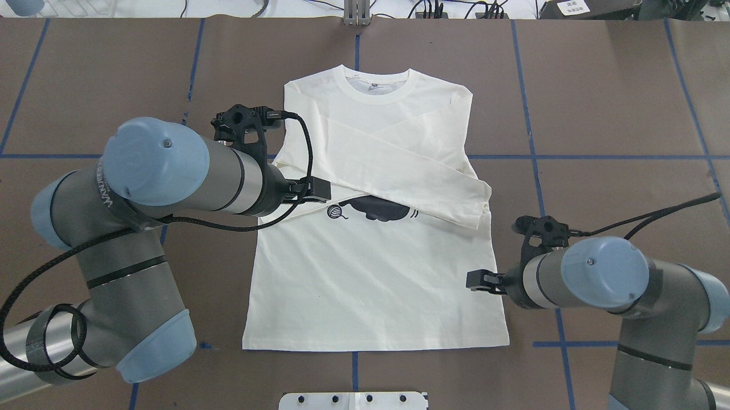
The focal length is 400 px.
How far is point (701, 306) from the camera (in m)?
0.45
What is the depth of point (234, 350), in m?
0.75
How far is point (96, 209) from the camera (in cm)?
37.4
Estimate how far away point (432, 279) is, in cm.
80.0
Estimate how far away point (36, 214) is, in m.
0.39
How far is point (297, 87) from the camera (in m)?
0.95
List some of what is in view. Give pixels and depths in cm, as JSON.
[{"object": "blue plastic cup", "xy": [21, 8], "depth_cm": 107.7}]
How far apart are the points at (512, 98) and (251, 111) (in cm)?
69.5
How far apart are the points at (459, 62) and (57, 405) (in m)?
1.09
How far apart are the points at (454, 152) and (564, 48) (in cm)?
43.7
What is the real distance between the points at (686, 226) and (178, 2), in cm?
145.1
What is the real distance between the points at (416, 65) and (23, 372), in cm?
90.9
